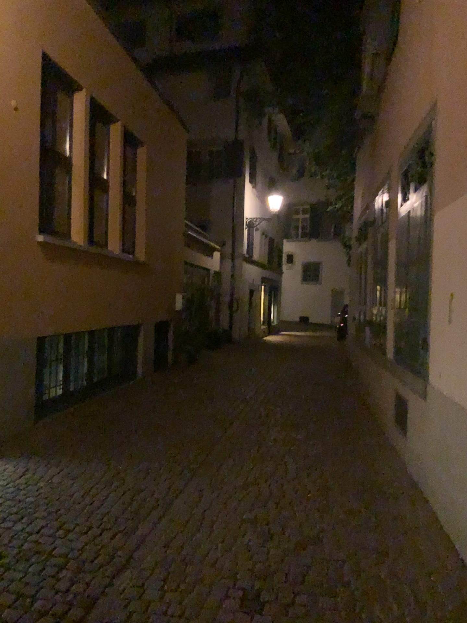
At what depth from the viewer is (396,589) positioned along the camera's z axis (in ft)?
9.01

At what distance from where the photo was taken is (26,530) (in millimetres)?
3299

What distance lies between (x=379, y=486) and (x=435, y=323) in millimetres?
1378

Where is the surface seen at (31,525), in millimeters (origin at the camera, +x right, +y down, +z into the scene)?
(-1306, 1435, 3367)

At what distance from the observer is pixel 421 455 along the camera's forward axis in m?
4.07

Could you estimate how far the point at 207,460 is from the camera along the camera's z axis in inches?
191

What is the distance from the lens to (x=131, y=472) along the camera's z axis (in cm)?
445

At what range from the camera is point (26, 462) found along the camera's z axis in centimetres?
443

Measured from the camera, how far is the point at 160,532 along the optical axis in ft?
11.0

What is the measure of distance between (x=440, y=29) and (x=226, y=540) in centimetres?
386

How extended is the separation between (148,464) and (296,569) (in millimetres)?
2051

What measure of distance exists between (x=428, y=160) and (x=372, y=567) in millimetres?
2984

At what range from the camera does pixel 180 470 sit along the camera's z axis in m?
4.57

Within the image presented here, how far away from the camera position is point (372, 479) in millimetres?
4297

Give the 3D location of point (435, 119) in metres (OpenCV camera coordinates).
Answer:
(1.53, -1.40, 3.91)

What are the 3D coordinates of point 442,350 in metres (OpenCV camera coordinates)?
(1.50, 0.33, 3.70)

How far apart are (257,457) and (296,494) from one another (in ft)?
3.04
